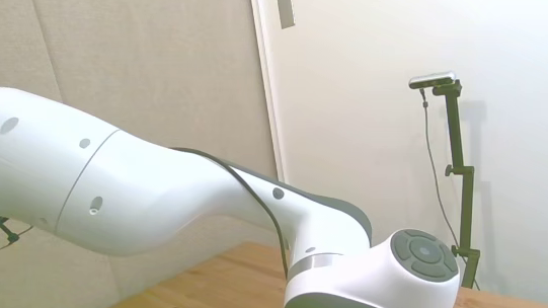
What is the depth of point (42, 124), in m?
0.312
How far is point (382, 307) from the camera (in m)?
0.382
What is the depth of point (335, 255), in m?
0.409
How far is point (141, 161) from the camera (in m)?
0.334
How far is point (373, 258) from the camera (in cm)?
38.5
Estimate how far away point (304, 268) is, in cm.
40.9
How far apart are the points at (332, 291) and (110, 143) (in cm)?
23.5
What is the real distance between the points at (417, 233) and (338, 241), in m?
0.084
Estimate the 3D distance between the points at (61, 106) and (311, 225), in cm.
26.8
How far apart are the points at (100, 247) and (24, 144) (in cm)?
9.7
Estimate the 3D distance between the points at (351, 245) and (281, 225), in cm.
9.4
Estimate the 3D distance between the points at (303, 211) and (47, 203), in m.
0.254
